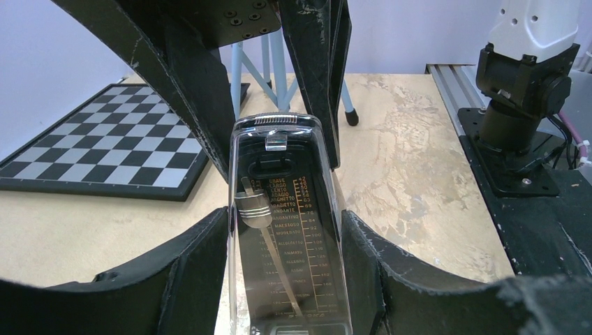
**how far away is the surface at (x=105, y=91) from the camera in this shot
Answer in cm. Leave out the unit.**
62.0

**I'd like to know which is nearer the camera: the surface at (x=139, y=158) or the surface at (x=264, y=19).**
surface at (x=264, y=19)

**what depth is the surface at (x=188, y=274) at
Answer in cm. Leave out the unit.**
8.9

